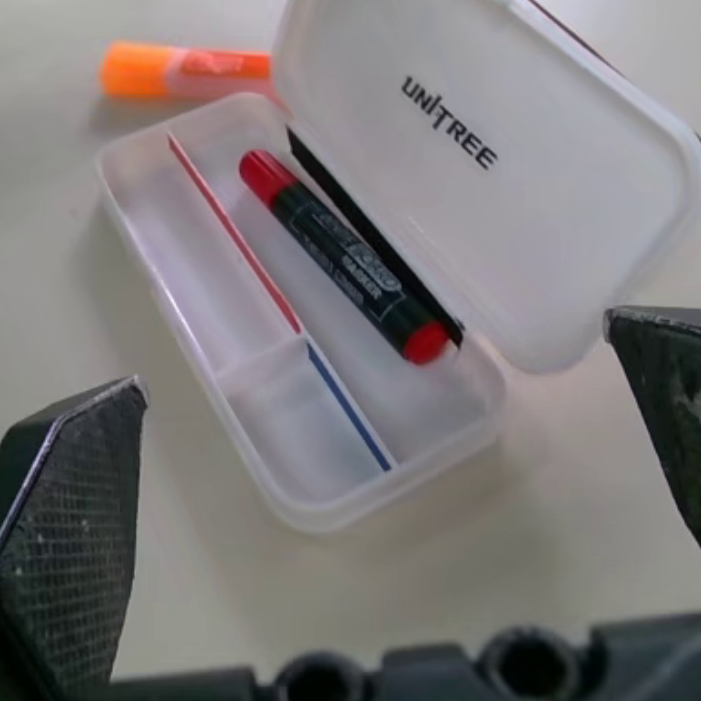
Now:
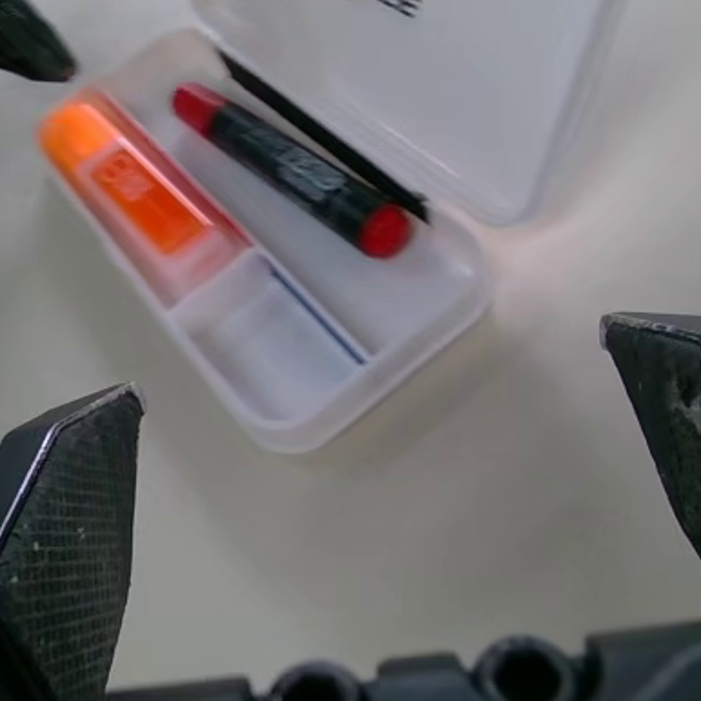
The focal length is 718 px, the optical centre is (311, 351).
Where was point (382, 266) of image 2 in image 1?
[417, 376]
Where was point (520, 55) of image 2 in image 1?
[584, 238]
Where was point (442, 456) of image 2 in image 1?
[441, 564]
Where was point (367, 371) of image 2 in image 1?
[388, 471]
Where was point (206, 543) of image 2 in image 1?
[215, 602]
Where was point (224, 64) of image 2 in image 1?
[288, 139]
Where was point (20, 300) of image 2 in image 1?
[60, 321]
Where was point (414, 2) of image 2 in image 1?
[491, 157]
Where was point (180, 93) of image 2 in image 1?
[251, 159]
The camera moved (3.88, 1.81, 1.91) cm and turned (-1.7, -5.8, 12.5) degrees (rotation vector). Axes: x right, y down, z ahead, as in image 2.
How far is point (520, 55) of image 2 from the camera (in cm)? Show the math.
Same point in image 1: (584, 238)
Lens distortion: small
With the camera's turn undone = (584, 238) rotated by (1.7, 5.8, -12.5) degrees = (637, 143)
Parallax in x = 637 − 520 = 117 px
Pixels from centre = 637 − 311 = 326 px
Depth = (focal length × move right − pixels from centre × move ahead) / parallax = (718 × 3.88 − 326 × 1.91) / 117 = (2785.84 − 622.66) / 117 = 2163.18 / 117 = 18.5 cm
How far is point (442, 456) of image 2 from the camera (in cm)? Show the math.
Same point in image 1: (441, 564)
Lens distortion: small
With the camera's turn undone = (441, 564) rotated by (1.7, 5.8, -12.5) degrees = (558, 505)
Parallax in x = 558 − 442 = 116 px
Pixels from centre = 558 − 311 = 247 px
Depth = (focal length × move right − pixels from centre × move ahead) / parallax = (718 × 3.88 − 247 × 1.91) / 116 = (2785.84 − 471.77) / 116 = 2314.07 / 116 = 19.9 cm
